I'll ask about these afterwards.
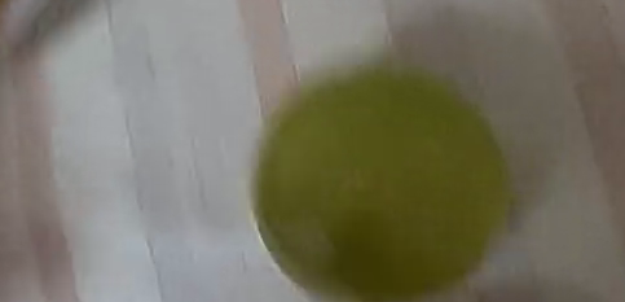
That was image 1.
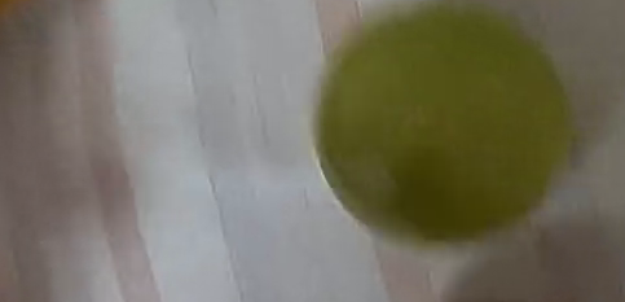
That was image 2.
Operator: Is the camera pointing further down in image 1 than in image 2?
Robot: no
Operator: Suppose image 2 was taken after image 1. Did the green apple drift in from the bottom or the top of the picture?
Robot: the bottom
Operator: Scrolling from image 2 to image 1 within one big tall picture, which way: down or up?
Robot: up
